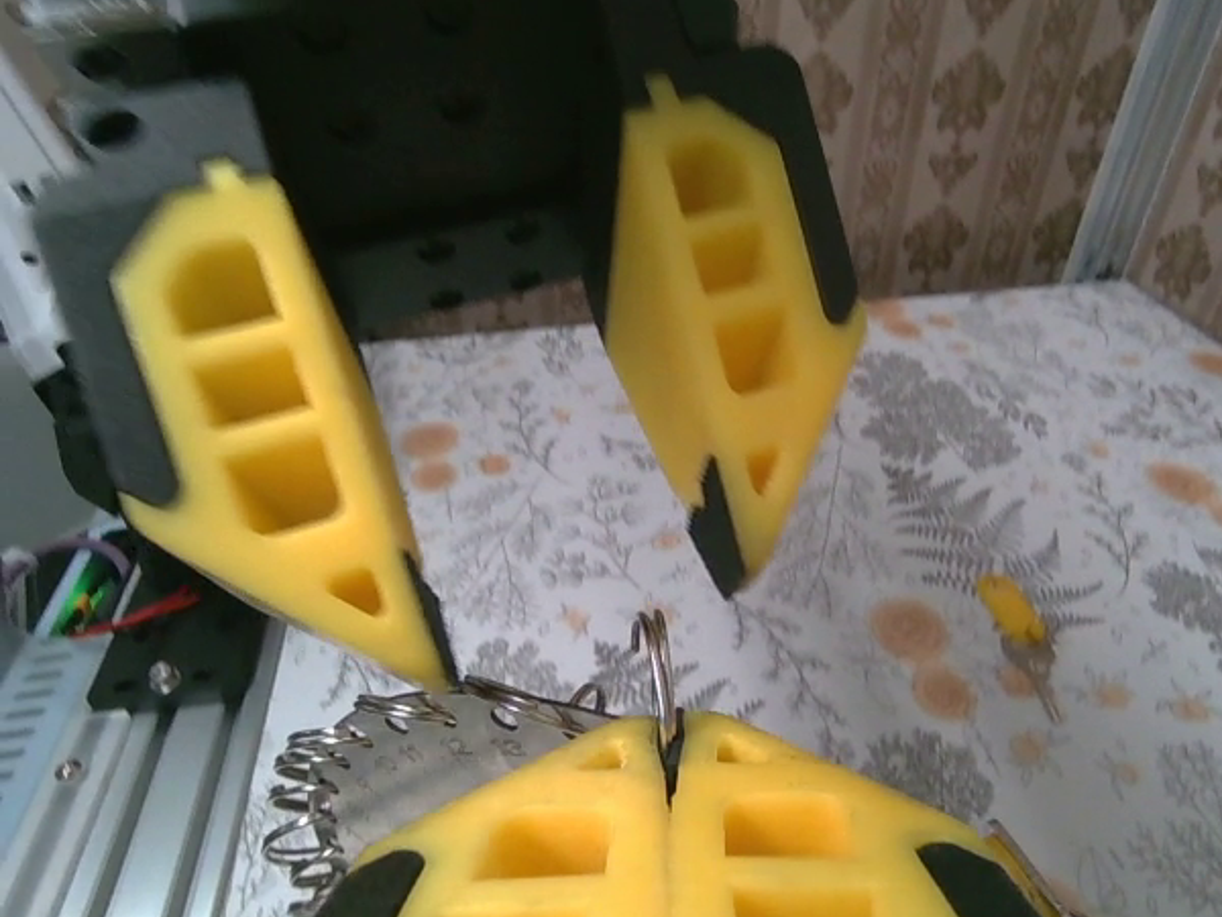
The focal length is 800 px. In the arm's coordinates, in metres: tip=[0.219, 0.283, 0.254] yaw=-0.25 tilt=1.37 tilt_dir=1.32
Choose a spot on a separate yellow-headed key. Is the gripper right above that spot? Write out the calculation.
Separate yellow-headed key: at (1013, 624)
Going straight down, the gripper lands: below the picture
Error right in the picture: about 0.190 m
Error up in the picture: about 0.223 m
Picture right, in the arm's axes = (cos(yaw), sin(yaw)) = (cos(-0.25), sin(-0.25)) = (0.969, -0.247)
Picture up, in the arm's axes = (-sin(yaw), cos(yaw)) = (0.247, 0.969)
Move = error right * picture right + error up * picture up = 0.190 * (0.969, -0.247) + 0.223 * (0.247, 0.969) = (0.239, 0.169) m
New position = tip + move = (0.219, 0.283) + (0.239, 0.169) = (0.458, 0.452) m
Distance to move = sqrt(0.239^2 + 0.169^2) = 0.293 m
Lined up (within 0.02 m)? 0.293 >= 0.02, so no
